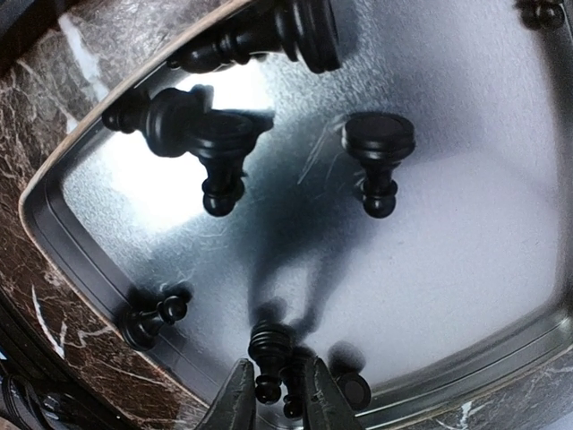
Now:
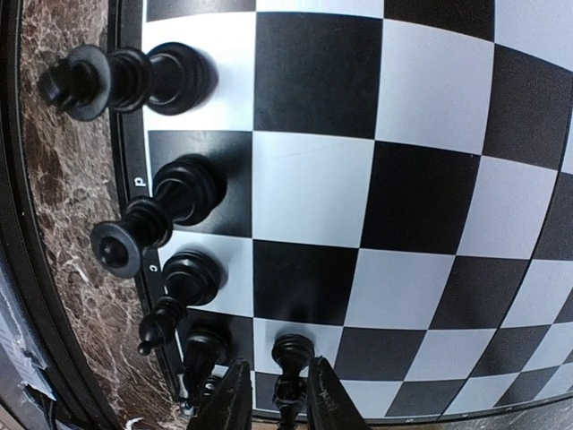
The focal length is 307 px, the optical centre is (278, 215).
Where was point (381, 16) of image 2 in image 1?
out of view
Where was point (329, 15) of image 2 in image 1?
out of view
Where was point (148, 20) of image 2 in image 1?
out of view
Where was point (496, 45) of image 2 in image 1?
out of view
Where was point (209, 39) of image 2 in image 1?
out of view
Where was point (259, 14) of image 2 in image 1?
out of view
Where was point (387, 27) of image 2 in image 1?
out of view
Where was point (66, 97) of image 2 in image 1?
on the gripper
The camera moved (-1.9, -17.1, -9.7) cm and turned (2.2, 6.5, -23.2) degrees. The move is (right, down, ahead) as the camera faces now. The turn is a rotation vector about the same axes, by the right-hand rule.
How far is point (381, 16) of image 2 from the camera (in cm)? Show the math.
In image 1: out of view, so can't triangulate
Depth by eye ≈ 6.1 cm
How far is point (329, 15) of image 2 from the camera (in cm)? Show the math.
In image 1: out of view, so can't triangulate
Depth by eye ≈ 6.3 cm
